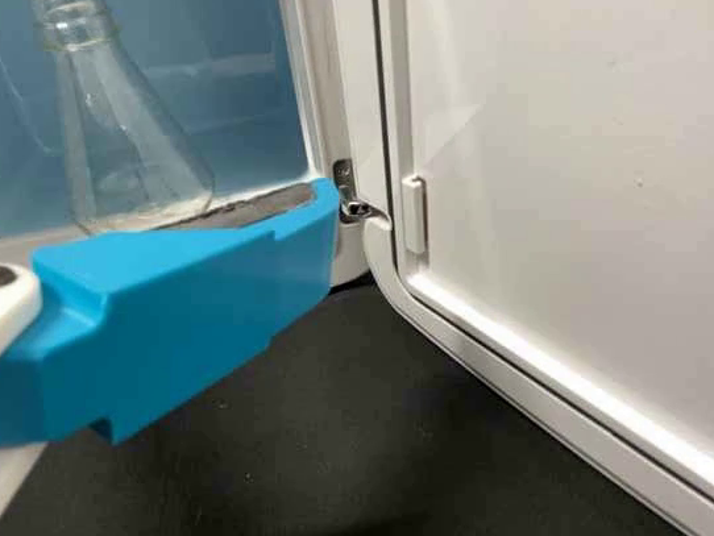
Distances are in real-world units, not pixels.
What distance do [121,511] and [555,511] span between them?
160mm

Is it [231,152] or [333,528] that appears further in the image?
[231,152]

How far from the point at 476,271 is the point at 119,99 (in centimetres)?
19.6

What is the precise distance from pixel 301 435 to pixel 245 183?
174 mm

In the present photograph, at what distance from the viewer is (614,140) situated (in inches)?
5.94

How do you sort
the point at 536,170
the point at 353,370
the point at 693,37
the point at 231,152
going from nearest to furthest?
the point at 693,37 → the point at 536,170 → the point at 353,370 → the point at 231,152

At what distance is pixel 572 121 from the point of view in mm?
159

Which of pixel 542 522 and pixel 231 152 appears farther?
pixel 231 152

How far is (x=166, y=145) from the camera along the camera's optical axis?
1.015 ft

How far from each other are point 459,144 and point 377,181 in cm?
5.2

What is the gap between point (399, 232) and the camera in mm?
243

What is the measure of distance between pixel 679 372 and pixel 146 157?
0.263 meters

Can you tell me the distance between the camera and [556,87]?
15.9cm

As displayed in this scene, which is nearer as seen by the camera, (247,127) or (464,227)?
(464,227)

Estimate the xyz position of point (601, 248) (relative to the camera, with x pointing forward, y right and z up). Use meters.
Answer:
(0.169, 0.070, 0.006)

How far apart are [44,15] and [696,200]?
267mm

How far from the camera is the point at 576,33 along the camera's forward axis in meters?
0.148

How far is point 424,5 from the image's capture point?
186 millimetres

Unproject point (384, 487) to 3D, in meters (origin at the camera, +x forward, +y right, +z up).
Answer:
(0.217, 0.010, -0.082)

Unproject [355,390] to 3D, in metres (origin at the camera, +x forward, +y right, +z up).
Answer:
(0.255, -0.001, -0.054)

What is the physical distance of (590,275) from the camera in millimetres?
177

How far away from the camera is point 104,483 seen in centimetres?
23.1

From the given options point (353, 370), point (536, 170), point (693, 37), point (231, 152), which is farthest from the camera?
point (231, 152)
